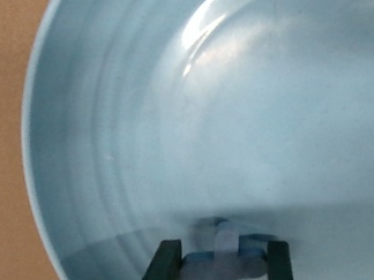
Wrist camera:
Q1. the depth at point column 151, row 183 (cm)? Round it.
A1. 17 centimetres.

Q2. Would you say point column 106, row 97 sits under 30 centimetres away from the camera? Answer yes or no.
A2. Yes.

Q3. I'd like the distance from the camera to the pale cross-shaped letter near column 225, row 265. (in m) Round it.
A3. Close to 0.15 metres.

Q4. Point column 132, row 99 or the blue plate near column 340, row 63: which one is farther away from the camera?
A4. Looks like point column 132, row 99.

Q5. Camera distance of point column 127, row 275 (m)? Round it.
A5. Depth: 0.17 metres.

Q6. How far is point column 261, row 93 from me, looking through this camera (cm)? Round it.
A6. 15 centimetres or so.

